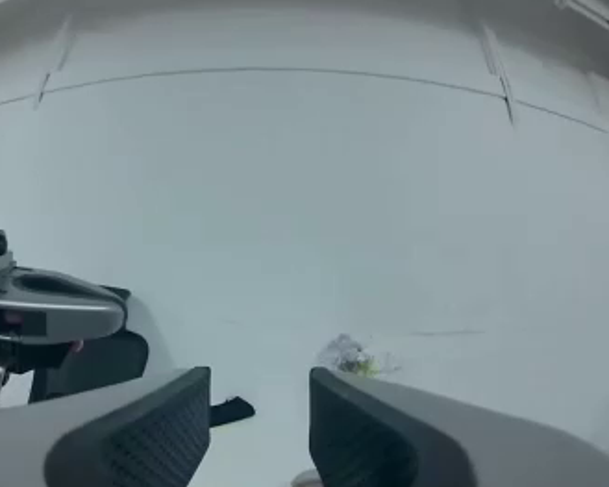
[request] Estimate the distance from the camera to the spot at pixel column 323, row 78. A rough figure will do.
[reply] Maybe 1028 millimetres.
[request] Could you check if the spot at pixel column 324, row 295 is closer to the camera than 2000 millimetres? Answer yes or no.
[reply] Yes
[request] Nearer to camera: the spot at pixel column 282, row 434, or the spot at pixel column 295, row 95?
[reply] The spot at pixel column 282, row 434 is closer.
